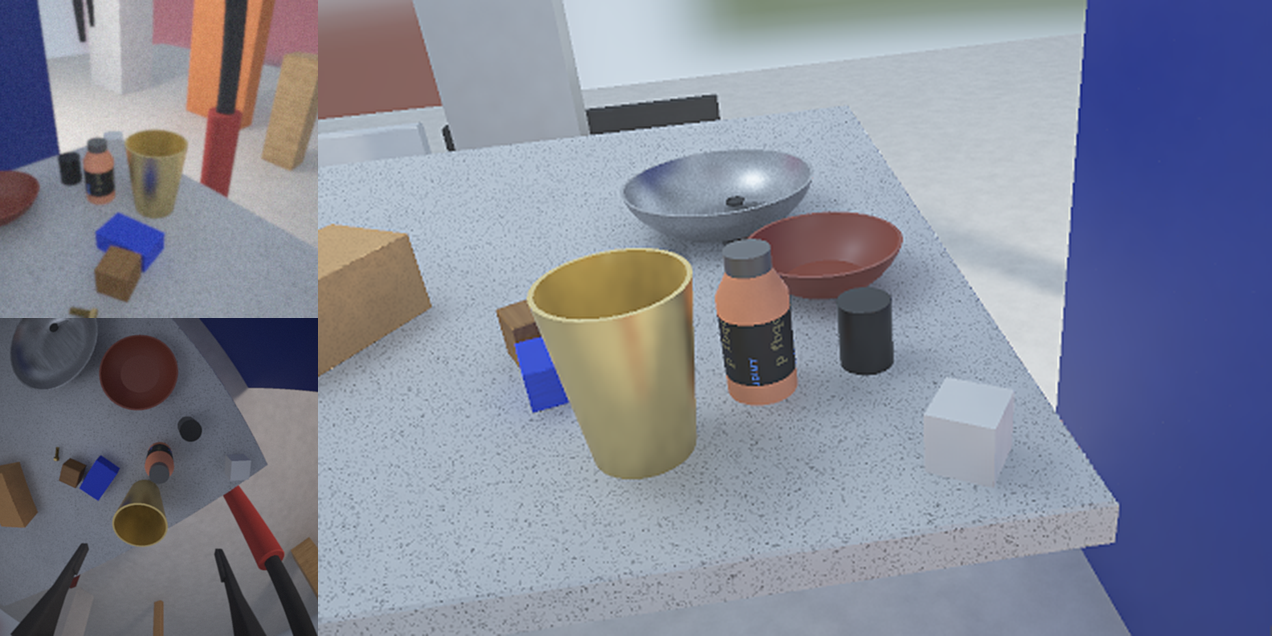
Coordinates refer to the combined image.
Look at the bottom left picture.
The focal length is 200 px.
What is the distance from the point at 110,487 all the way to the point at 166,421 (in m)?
0.178

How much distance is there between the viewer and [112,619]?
2066 mm

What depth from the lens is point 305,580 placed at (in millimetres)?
1794

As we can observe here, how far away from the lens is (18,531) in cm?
48.0

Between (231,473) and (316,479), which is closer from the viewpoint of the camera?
(231,473)

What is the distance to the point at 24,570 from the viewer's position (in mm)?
561

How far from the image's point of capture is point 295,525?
4.622 ft

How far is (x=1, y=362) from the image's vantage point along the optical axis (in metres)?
0.293

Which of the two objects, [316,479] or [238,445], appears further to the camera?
[316,479]

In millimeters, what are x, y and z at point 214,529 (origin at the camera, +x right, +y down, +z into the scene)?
(414, 390, 1408)

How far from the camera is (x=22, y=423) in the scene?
35.3cm

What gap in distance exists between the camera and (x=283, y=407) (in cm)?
103.4

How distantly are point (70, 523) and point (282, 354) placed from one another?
2.751ft

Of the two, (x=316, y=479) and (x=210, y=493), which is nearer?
(x=210, y=493)

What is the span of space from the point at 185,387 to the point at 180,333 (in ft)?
0.334

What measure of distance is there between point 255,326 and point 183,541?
1394 mm

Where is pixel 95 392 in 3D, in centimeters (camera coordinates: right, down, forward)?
(-11.6, -15.5, 33.3)
